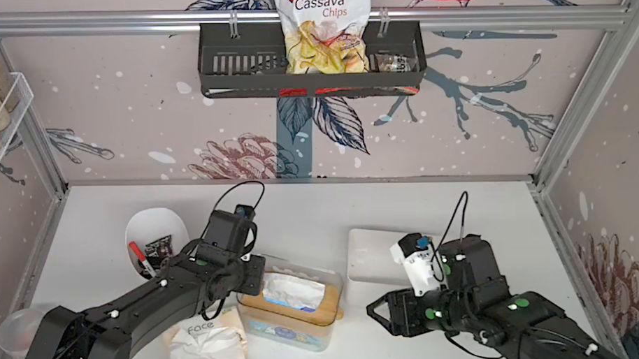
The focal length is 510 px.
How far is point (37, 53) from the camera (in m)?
1.01
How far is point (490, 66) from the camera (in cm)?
108.0
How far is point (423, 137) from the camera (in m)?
1.21
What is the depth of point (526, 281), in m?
1.05
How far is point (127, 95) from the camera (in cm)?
110.1
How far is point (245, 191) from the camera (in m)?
0.76
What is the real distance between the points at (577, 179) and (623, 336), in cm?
38.2
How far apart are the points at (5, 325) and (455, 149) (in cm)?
103.7
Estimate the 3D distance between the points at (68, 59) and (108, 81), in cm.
8.7
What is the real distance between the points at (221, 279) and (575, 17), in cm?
84.3
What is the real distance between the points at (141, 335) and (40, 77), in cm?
75.4
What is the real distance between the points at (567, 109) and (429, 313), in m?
0.70
